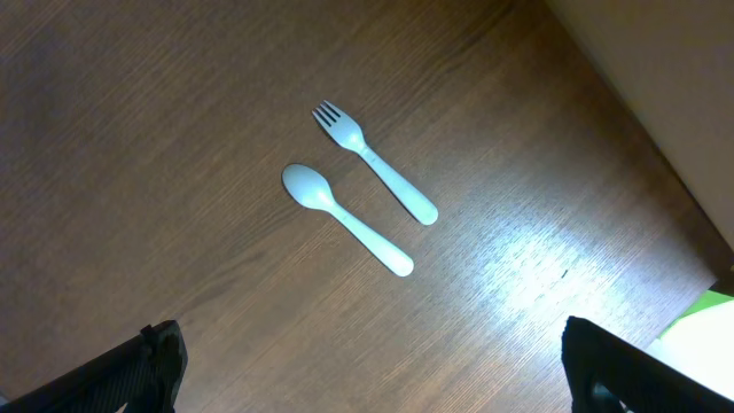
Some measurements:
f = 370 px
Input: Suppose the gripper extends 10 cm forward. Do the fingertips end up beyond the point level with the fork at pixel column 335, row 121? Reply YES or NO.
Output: NO
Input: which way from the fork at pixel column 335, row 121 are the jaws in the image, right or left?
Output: right
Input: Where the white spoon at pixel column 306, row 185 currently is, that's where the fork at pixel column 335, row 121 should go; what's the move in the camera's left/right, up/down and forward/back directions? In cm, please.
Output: left: 2.7 cm, down: 6.1 cm and back: 0.0 cm
